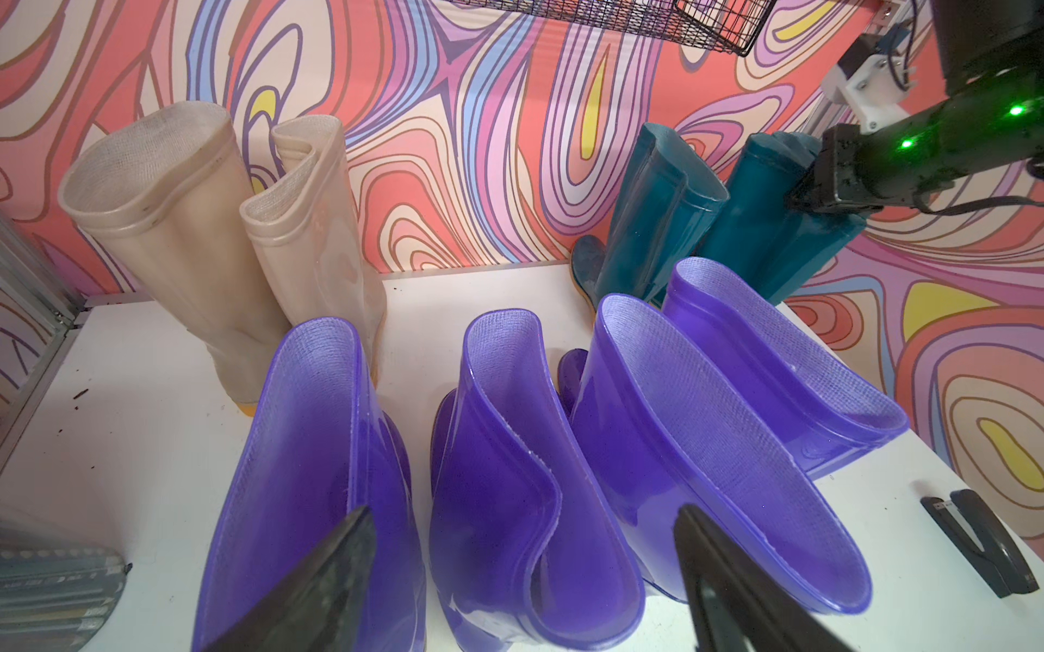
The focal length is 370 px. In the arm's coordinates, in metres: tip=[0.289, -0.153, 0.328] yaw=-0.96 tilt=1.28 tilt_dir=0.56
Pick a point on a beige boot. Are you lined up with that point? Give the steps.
Beige boot: pixel (154, 191)
Going straight down, the gripper lands: below the image
Error right in the image ≈ -0.233 m
Error up in the image ≈ 0.187 m
Image right, in the arm's axes = (cos(yaw), sin(yaw)) = (cos(-0.96), sin(-0.96)) = (0.574, -0.819)
Image up, in the arm's axes = (-sin(yaw), cos(yaw)) = (0.819, 0.574)
Move = error right × image right + error up × image up = -0.233 × (0.574, -0.819) + 0.187 × (0.819, 0.574) = (0.019, 0.298) m
Target = tip + move = (0.289, -0.153) + (0.019, 0.298) = (0.308, 0.145) m
Distance to move = √(0.019² + 0.298²) = 0.299 m
Lined up (within 0.02 m)? 0.299 ≥ 0.02, so no
